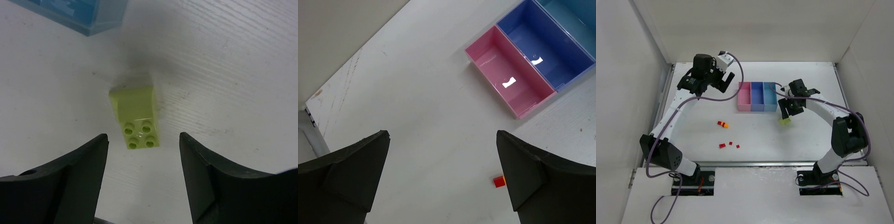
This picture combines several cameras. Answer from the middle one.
**Question:** Would you say the spot at pixel x=382, y=180 or the spot at pixel x=490, y=28 is farther from the camera?
Options: the spot at pixel x=382, y=180 | the spot at pixel x=490, y=28
**Answer:** the spot at pixel x=382, y=180

**Question:** how far away is the red brick at x=499, y=181 from the camera in this shot
Options: 36.7 cm | 77.5 cm
**Answer:** 36.7 cm

**Question:** Distance from camera: which is greater, the spot at pixel x=330, y=183 or the spot at pixel x=475, y=121?
Options: the spot at pixel x=330, y=183 | the spot at pixel x=475, y=121
**Answer:** the spot at pixel x=475, y=121

**Question:** In the actual world, the spot at pixel x=330, y=183 is how far from the spot at pixel x=519, y=71?
Options: 10.6 cm | 5.6 cm | 38.3 cm | 20.2 cm
**Answer:** 38.3 cm

**Question:** Give me the range from the camera to the spot at pixel x=551, y=81.
Options: 134.3 cm | 69.9 cm | 258.0 cm | 36.4 cm
**Answer:** 36.4 cm

**Question:** Any idea how far the spot at pixel x=433, y=215 is from the red brick at x=499, y=181?
Options: 17.2 cm | 28.9 cm
**Answer:** 17.2 cm

**Question:** Can you estimate how far the spot at pixel x=475, y=121 is from the spot at pixel x=490, y=28?
Options: 18.6 cm | 10.5 cm
**Answer:** 18.6 cm

**Question:** Is the spot at pixel x=519, y=71 in excess of 20 cm from the lens?
Options: Yes | No
**Answer:** Yes

